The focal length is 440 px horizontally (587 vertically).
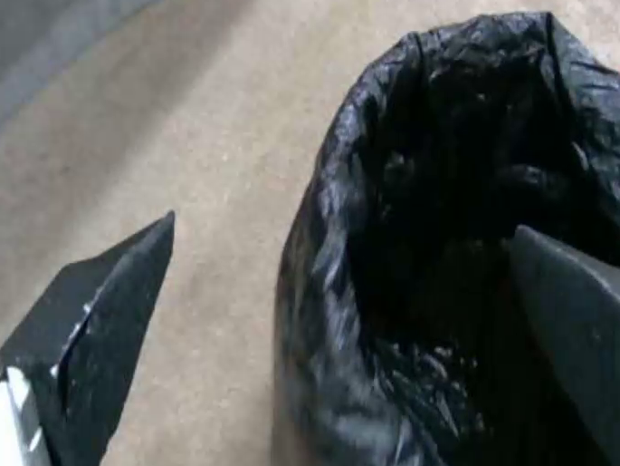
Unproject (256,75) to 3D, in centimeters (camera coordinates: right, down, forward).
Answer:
(-7.3, -16.1, 60.7)

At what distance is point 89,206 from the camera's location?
0.475 metres

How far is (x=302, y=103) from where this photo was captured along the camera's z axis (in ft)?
1.971

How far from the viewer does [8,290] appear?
0.419 m

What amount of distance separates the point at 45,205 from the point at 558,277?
0.491 metres

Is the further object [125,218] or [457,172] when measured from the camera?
[125,218]

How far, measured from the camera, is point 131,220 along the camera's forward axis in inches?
18.83

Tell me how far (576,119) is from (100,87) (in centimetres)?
51.8

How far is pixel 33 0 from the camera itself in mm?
446

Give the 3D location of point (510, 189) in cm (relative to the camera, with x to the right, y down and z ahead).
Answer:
(14.1, -2.3, 31.1)

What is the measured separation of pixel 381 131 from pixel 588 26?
2.526ft

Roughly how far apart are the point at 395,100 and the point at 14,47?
15.97 inches

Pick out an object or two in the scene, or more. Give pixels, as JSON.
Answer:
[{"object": "trash bin", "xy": [508, 276]}]

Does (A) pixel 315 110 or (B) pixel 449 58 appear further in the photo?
(A) pixel 315 110

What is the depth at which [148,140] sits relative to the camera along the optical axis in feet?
1.735

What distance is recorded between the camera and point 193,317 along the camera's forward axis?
44.4cm

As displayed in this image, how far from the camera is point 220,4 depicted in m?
0.661
